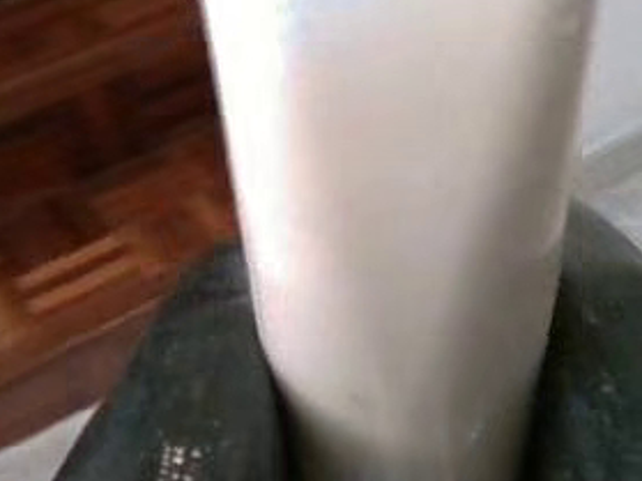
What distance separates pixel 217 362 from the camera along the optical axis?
0.066m

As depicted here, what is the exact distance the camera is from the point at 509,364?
2.52 inches

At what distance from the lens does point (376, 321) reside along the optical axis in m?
0.060

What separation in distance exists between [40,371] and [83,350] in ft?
0.148

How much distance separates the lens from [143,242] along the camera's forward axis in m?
0.982

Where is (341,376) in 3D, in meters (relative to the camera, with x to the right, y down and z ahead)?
(0.001, 0.009, 0.063)

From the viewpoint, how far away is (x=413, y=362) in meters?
0.061

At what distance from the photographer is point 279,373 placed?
66 mm

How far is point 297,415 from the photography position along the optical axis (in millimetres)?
67

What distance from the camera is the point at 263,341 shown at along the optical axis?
67mm

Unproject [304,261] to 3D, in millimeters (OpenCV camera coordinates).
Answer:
(-1, 1, 59)

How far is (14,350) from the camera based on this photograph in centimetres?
87.9

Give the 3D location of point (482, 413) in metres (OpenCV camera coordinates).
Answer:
(0.011, 0.012, 0.065)
